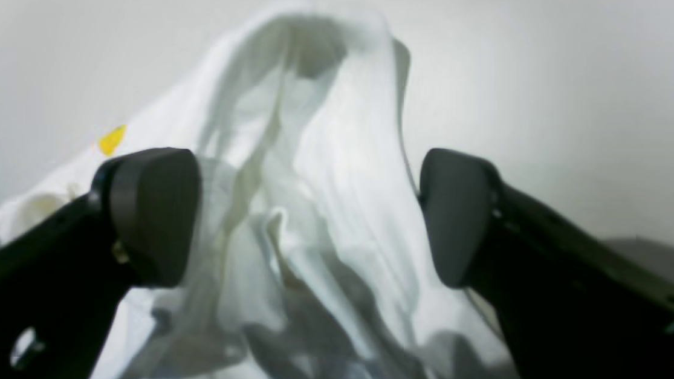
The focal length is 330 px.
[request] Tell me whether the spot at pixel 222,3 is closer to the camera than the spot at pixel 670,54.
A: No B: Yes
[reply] A
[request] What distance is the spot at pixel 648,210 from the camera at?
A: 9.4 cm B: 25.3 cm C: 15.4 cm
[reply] A
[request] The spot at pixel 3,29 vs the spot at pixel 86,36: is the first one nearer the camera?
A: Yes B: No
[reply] B
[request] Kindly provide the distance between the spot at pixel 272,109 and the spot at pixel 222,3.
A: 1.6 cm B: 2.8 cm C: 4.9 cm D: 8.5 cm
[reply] D
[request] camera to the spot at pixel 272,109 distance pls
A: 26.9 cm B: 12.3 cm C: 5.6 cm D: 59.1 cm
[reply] B
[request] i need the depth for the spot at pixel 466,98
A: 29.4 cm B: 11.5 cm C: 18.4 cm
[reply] B
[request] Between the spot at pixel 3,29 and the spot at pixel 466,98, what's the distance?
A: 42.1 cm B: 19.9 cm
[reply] A
